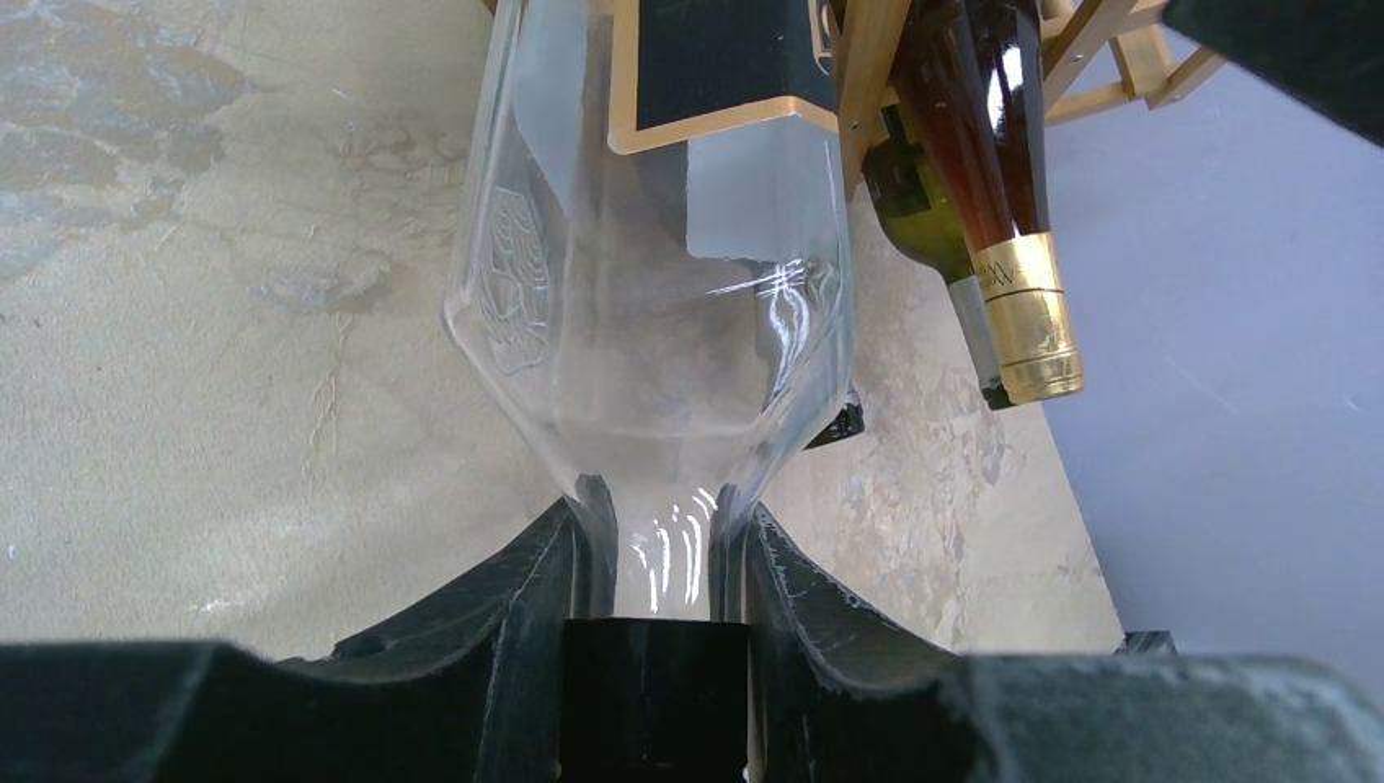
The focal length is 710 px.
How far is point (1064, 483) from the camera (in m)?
0.545
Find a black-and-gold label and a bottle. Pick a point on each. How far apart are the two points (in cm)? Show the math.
Black-and-gold label: pixel (718, 61), depth: about 11.1 cm
Bottle: pixel (914, 212), depth: about 36.3 cm
Gap across the image: about 11.5 cm
Depth gap = 36.3 - 11.1 = 25.2 cm
Total distance = sqrt(gap across the image^2 + depth gap^2) = sqrt(11.5^2 + 25.2^2) = 27.7 cm
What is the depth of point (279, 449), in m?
0.224
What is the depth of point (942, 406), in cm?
46.6
